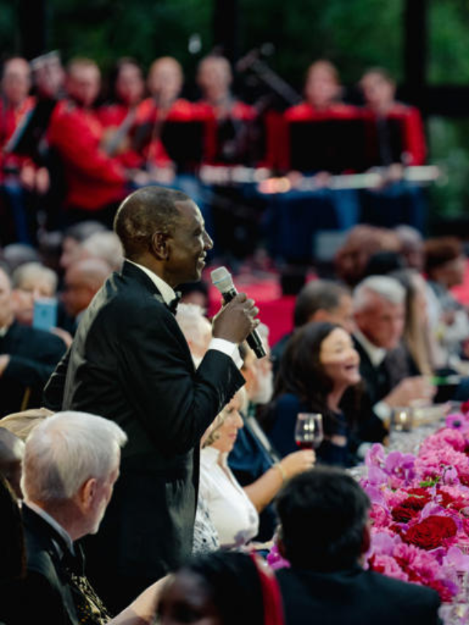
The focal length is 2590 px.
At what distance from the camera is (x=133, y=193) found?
6338mm

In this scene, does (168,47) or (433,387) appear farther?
(168,47)

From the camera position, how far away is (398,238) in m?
17.4

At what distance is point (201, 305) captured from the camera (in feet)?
41.2

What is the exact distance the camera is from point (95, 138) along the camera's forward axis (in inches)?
755

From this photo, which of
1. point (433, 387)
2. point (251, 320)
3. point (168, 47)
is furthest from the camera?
point (168, 47)

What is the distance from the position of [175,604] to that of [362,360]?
25.6ft

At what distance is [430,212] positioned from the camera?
1529 inches

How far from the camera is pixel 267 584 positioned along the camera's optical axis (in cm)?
448

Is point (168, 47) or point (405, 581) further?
point (168, 47)

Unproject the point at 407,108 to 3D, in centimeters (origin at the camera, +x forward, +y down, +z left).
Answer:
(2520, -199, -169)

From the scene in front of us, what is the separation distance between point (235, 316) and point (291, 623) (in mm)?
1707

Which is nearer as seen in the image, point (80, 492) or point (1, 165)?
point (80, 492)

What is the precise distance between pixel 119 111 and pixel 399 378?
349 inches

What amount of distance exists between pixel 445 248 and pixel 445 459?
10.2 meters

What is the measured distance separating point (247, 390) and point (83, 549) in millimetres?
2751

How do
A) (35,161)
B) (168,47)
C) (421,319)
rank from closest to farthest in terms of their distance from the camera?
(421,319) → (35,161) → (168,47)

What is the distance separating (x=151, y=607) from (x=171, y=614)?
1353 millimetres

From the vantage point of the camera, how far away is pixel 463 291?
2139 centimetres

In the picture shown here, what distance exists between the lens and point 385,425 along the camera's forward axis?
10649mm

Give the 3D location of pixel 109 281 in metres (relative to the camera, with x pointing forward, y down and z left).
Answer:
(6.33, -0.08, 0.31)

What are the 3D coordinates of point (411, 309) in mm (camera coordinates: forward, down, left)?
(13906, -16, -952)

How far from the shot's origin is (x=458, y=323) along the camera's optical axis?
52.4ft
